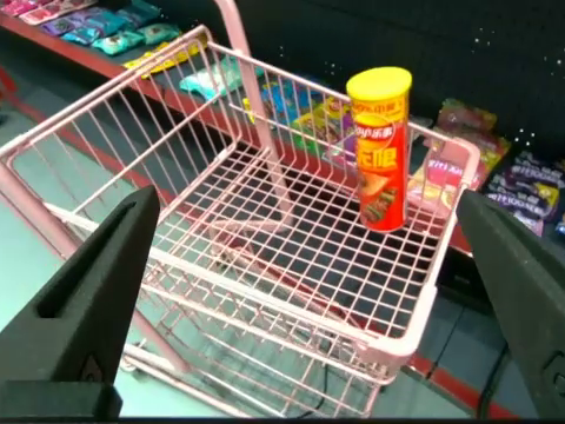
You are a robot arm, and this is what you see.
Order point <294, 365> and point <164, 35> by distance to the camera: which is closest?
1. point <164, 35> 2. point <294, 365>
2. point <294, 365>
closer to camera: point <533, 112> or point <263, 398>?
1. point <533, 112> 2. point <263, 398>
1. point <533, 112>
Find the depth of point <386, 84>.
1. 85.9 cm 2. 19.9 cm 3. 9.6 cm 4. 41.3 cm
4. 41.3 cm
